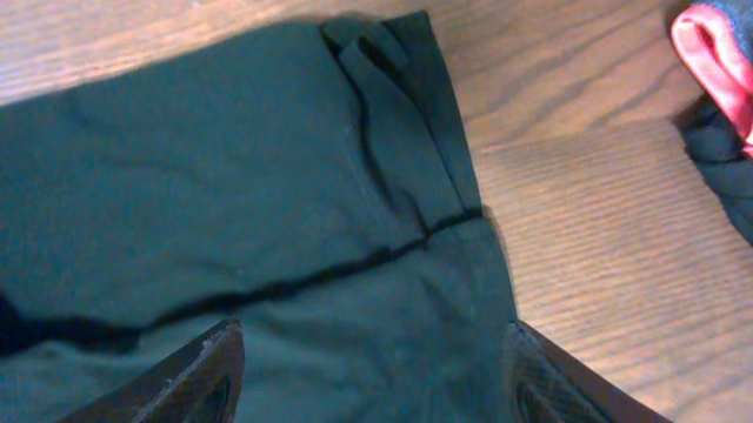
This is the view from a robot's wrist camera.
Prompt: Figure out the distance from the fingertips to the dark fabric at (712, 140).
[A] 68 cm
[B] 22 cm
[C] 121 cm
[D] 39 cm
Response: [B]

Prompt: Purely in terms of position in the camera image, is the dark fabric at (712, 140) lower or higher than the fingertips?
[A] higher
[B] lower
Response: [A]

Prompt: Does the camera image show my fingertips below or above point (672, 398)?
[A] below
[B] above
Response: [B]

